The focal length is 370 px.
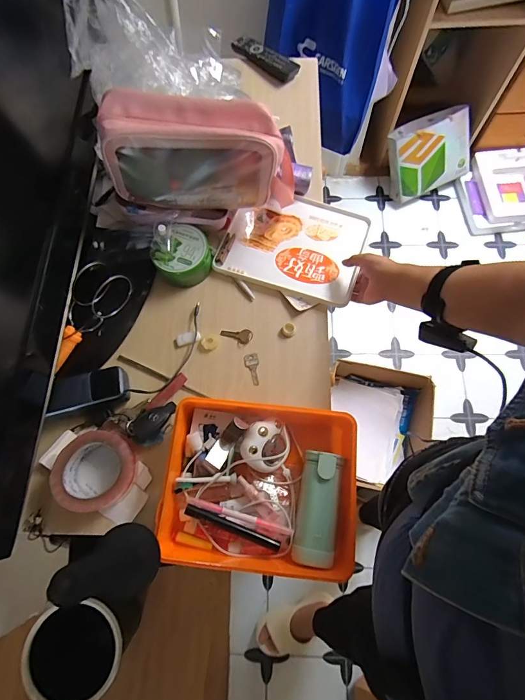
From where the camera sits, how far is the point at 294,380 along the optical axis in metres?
0.617

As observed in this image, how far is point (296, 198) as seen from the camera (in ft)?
2.339

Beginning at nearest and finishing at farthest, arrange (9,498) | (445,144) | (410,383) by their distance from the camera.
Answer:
(9,498)
(410,383)
(445,144)

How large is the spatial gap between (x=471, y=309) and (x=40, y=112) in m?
0.769

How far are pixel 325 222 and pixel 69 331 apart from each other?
19.14 inches

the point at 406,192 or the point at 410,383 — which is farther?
the point at 406,192

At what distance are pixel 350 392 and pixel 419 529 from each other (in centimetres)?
94.5

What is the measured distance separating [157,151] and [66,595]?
0.533 meters

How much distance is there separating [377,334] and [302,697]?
45.14 inches

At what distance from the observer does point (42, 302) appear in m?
0.635

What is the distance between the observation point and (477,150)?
1.463 m

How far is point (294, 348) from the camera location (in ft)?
2.052

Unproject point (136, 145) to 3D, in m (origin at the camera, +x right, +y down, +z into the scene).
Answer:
(-0.177, -0.287, 0.530)

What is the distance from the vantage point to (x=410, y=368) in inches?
52.95

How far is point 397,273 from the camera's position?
52.6cm

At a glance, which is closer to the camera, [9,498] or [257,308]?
[9,498]

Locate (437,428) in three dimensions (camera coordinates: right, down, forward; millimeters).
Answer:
(603, 273, 1287)

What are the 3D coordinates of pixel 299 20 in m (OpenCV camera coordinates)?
(0.093, -0.822, 0.938)

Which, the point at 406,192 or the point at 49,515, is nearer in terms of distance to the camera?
the point at 49,515

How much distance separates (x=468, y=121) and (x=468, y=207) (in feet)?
0.982

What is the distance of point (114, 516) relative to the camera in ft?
1.777

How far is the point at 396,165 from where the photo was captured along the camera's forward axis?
1453 mm

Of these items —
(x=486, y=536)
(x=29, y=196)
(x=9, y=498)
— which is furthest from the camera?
(x=29, y=196)
